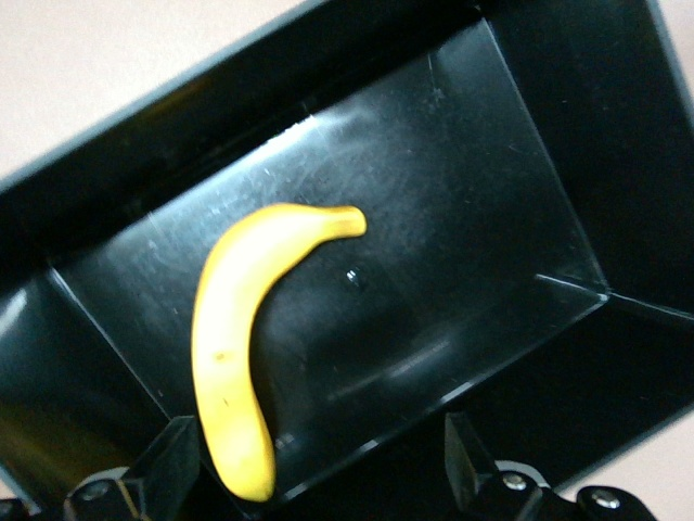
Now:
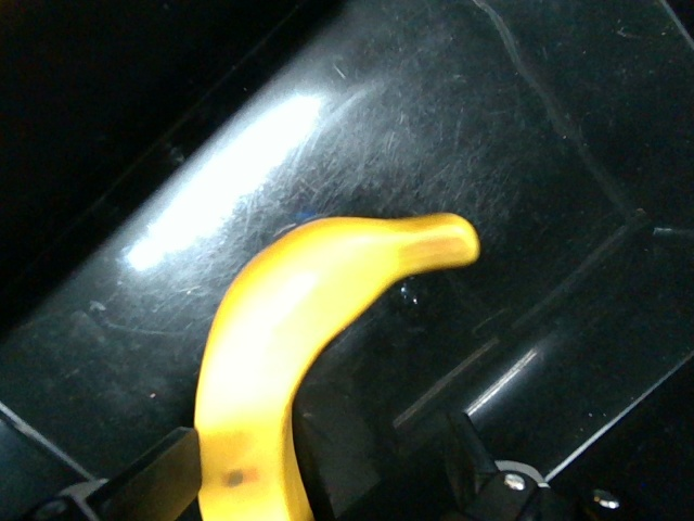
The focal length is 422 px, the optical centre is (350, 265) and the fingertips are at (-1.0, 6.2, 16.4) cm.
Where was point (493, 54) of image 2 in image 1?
[433, 143]
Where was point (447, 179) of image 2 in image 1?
[391, 212]
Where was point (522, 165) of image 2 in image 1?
[438, 213]
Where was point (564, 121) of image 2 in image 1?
[468, 192]
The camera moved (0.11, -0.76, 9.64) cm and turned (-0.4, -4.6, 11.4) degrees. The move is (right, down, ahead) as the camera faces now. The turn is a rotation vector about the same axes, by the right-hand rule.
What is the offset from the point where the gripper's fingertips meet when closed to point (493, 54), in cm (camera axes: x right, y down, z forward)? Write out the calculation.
In image 1: (433, 143)
Lens distortion: small
With the camera's turn undone = (433, 143) rotated by (0.4, 4.6, -11.4) degrees = (442, 120)
Disparity in y = 120 - 54 = 66 px
Pixels from centre = 120 - 265 = -145 px
Depth = (focal length × move down - pixels from centre × move ahead) / disparity = (422 × (-0.76) - (-145) × 9.64) / 66 = (-320.72 - (-1397.8)) / 66 = 1077.08 / 66 = 16.3 cm
Right of the camera = (x - centre x) × depth / focal length = (493 - 350) × 16.3 / 422 = 5.5 cm
Down from the camera = (y - centre y) × depth / focal length = (54 - 265) × 16.3 / 422 = -8.2 cm
From the fingertips = (right, down, depth) - fingertips = (5.5, -8.2, 16.3) - (-1.0, 6.2, 16.4) = (6.5, -14.4, -0.1) cm
If I closed now, would that point be between the fingertips? no
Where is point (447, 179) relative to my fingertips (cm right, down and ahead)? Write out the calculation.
In image 1: (391, 212)
Lens distortion: small
With the camera's turn undone = (391, 212) rotated by (0.4, 4.6, -11.4) degrees = (414, 198)
Disparity in x = 414 - 447 = -33 px
Pixels from centre = 414 - 350 = 64 px
Depth = (focal length × move right - pixels from centre × move ahead) / disparity = (422 × 0.11 - 64 × 9.64) / (-33) = (46.42 - 616.96) / (-33) = -570.54 / (-33) = 17.3 cm
Right of the camera = (x - centre x) × depth / focal length = (447 - 350) × 17.3 / 422 = 4.0 cm
Down from the camera = (y - centre y) × depth / focal length = (179 - 265) × 17.3 / 422 = -3.5 cm
From the fingertips = (right, down, depth) - fingertips = (4.0, -3.5, 17.3) - (-1.0, 6.2, 16.4) = (5.0, -9.7, 0.9) cm
If I closed now, would that point be between the fingertips? no
